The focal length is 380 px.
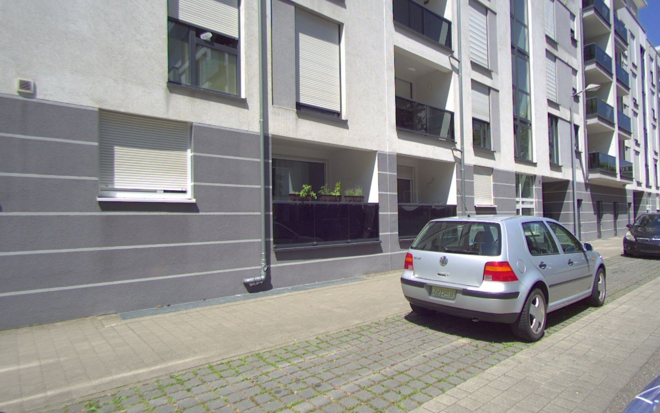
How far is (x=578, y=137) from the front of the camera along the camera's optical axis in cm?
1979

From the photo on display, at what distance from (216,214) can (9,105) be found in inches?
124

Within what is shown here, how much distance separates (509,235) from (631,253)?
11.8m

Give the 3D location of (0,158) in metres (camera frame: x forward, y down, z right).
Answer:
(5.13, -0.60, -4.30)

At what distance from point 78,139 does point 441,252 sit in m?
5.33

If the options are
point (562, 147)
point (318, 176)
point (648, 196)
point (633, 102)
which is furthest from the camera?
point (648, 196)

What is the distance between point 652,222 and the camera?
45.5 feet

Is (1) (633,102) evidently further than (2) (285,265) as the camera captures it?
Yes

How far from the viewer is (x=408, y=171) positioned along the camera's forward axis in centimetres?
1299

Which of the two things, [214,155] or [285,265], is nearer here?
[214,155]

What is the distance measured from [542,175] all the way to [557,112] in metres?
3.29

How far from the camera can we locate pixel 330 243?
866 centimetres

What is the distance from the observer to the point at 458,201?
12.0 meters

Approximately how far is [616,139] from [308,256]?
73.8 feet

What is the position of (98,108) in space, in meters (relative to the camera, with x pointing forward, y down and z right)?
(5.85, -1.41, -3.46)

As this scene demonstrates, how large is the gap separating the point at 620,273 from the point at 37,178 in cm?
1163

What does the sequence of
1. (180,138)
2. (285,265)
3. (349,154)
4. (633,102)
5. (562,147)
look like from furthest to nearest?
(633,102), (562,147), (349,154), (285,265), (180,138)

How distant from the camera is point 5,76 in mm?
5206

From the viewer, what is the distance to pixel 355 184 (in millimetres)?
10372

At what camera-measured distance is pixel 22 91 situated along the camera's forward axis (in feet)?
17.3

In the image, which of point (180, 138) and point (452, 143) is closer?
point (180, 138)

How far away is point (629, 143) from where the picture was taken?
25.7 m

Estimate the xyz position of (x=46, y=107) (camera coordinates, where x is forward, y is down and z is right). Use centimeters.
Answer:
(544, -132, -394)
